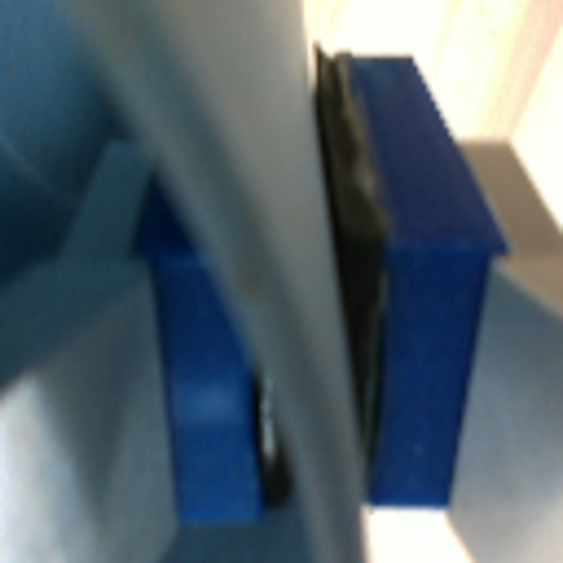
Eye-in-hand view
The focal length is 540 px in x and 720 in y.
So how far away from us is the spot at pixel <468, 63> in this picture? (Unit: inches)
14.4 inches
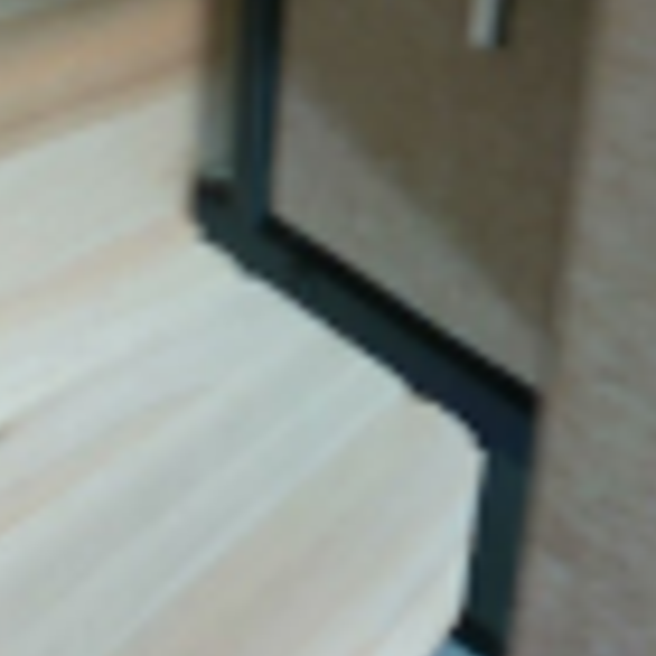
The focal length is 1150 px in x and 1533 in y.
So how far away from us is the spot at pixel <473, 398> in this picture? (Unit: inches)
15.6 inches
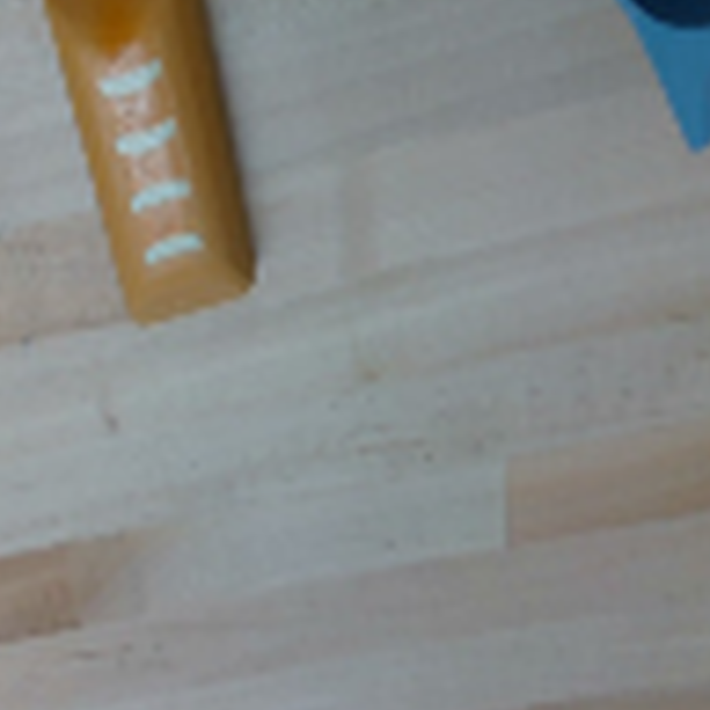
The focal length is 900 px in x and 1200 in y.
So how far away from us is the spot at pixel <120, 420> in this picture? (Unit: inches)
14.4 inches
